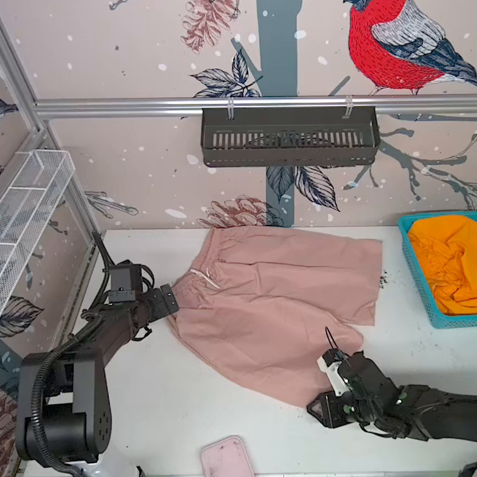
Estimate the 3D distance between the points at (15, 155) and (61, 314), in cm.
43.5
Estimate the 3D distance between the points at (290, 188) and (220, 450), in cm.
71.9
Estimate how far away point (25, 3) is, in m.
0.79
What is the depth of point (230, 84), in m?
0.94
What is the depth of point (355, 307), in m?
1.04
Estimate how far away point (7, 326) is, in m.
0.88
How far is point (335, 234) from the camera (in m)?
1.23
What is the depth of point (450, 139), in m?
1.04
